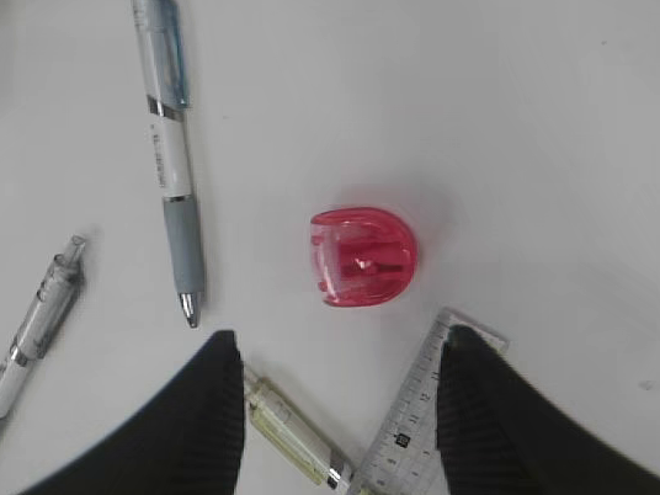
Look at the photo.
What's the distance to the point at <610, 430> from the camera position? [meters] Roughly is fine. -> The distance from the camera to the point at <610, 430> is 0.24 m.
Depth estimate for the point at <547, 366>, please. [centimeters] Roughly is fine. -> From the viewpoint of this photo, the point at <547, 366> is 24 cm away.
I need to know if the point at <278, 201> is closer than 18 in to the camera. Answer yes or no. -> Yes.
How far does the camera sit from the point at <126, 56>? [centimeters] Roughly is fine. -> From the viewpoint of this photo, the point at <126, 56> is 24 cm away.
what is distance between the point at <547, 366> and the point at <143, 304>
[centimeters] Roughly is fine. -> Measured point to point, the point at <547, 366> and the point at <143, 304> are 17 cm apart.
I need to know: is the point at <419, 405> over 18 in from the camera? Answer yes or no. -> No.
